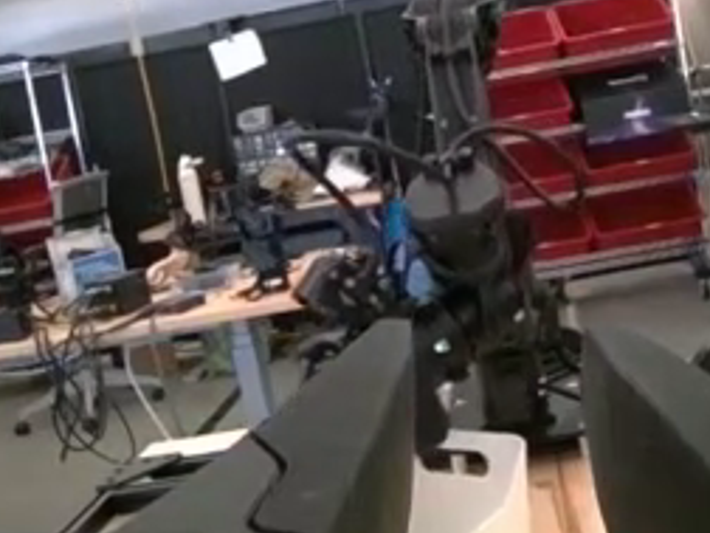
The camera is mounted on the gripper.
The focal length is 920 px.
From where the picture was taken, point [688, 88] is about 4.3m away.
Relative to the camera, point [331, 26] sits at a depth of 4.8m.
Subtracting the depth of point [184, 252] from that of point [102, 15] gives 2.5m.
Point [347, 12] sits 4.8m from the camera.
Seen from the camera, of point [657, 60] and point [294, 427] the further one is point [657, 60].
